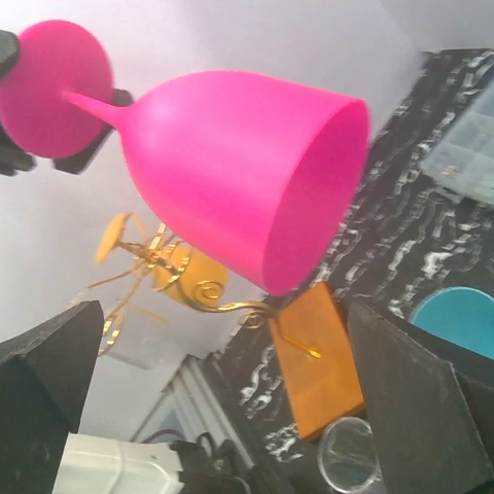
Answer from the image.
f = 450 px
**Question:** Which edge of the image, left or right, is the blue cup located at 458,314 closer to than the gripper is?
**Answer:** right

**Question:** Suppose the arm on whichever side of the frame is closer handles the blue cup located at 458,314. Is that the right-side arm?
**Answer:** yes

